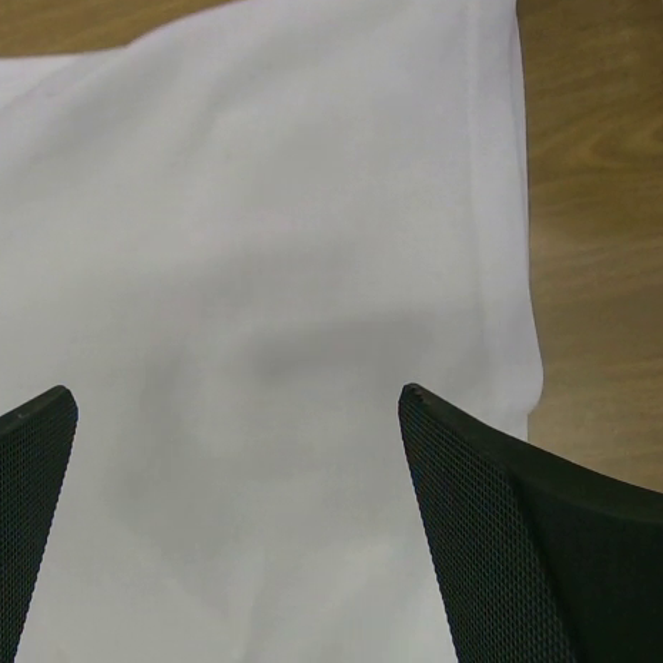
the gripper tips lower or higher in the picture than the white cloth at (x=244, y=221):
lower
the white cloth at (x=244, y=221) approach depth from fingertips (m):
0.11
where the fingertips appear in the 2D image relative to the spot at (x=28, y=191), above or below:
below
